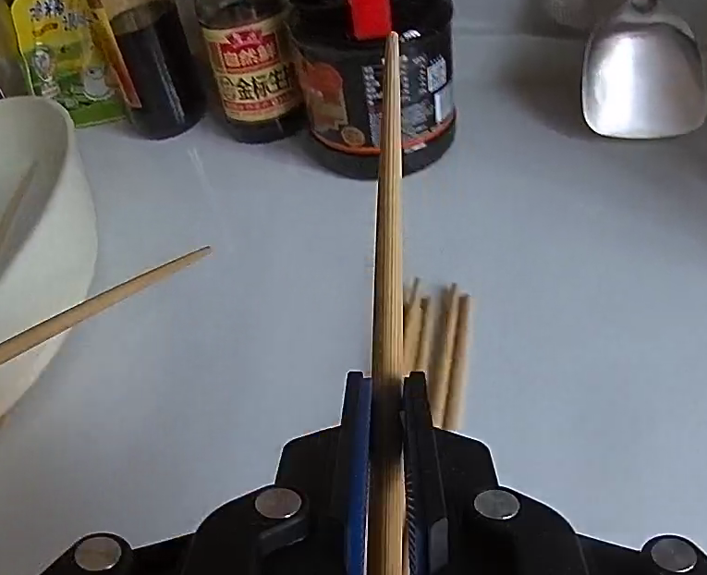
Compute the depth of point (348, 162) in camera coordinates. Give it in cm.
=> 35.9 centimeters
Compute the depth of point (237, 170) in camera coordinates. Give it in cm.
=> 39.6 centimeters
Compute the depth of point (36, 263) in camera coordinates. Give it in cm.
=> 26.1 centimeters
